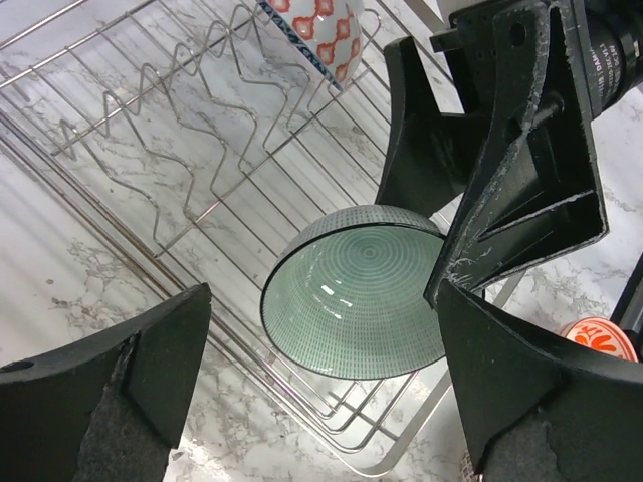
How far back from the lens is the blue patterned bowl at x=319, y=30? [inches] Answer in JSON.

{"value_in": 10.9}

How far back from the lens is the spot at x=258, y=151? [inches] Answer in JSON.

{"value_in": 14.7}

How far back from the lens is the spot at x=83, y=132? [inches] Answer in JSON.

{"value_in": 12.8}

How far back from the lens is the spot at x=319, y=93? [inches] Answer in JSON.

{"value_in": 15.9}

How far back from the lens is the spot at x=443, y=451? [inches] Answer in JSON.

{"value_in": 15.1}

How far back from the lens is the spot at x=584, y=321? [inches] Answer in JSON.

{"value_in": 15.6}

